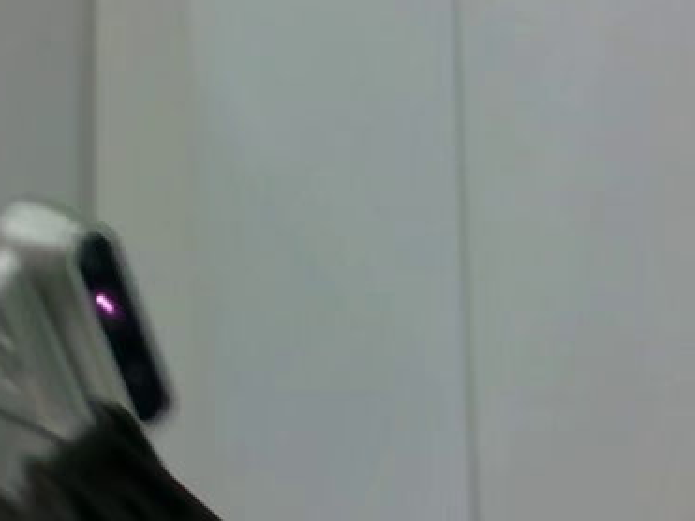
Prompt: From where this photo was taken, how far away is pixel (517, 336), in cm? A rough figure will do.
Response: Maybe 61 centimetres.

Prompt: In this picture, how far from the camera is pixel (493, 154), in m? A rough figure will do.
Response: Looks like 0.64 metres.

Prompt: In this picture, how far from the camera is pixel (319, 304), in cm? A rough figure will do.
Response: Looks like 81 centimetres.

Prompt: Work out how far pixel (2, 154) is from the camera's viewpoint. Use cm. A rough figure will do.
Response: Approximately 128 centimetres.

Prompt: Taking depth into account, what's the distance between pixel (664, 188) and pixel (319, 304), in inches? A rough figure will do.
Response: Somewhere around 13 inches.

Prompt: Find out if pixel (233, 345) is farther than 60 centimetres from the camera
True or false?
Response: True

